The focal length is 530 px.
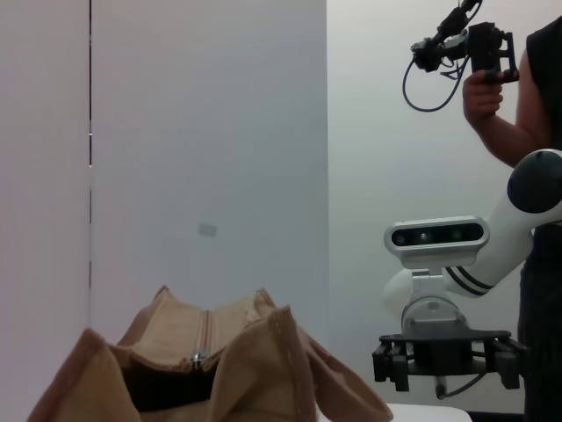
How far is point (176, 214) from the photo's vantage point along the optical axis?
33.67 inches

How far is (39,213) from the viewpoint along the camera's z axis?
28.53 inches

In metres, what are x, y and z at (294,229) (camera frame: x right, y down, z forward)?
(0.031, 0.026, 0.850)

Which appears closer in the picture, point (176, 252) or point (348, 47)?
point (176, 252)

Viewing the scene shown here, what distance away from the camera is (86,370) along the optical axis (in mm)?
255

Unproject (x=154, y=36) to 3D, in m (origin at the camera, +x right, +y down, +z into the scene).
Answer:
(-0.193, -0.284, 0.865)

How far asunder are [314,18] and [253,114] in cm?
18.2

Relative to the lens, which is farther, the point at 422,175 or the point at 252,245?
the point at 422,175

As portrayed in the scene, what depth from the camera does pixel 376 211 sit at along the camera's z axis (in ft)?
4.393

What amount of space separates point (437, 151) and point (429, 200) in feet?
0.404

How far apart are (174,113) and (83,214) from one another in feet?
0.698

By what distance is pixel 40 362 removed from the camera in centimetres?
72.2

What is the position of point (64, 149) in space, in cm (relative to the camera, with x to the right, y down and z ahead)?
(-30.8, -9.3, 78.8)

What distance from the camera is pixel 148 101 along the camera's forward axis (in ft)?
2.828

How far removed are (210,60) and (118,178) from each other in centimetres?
24.1

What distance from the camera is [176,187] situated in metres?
0.857

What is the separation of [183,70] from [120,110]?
0.388 ft

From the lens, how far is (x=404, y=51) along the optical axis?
1370 millimetres

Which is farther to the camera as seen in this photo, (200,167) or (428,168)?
(428,168)

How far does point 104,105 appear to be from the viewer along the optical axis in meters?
0.862

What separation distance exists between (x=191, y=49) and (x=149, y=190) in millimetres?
236
